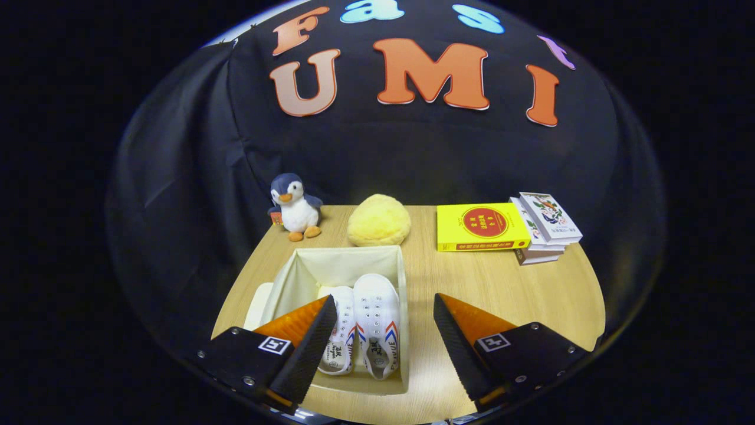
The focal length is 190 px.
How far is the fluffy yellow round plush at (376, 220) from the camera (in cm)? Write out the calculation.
Physical size ≈ 16.1 cm
Opposite edges: (347, 220), (410, 220)
Apparent size = 410 − 347 = 63 px
Distance = focal length × physical size / apparent size = 190 × 16.1 / 63 = 48.6 cm
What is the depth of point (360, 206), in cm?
49.4
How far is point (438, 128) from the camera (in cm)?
55.3
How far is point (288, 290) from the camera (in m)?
0.277
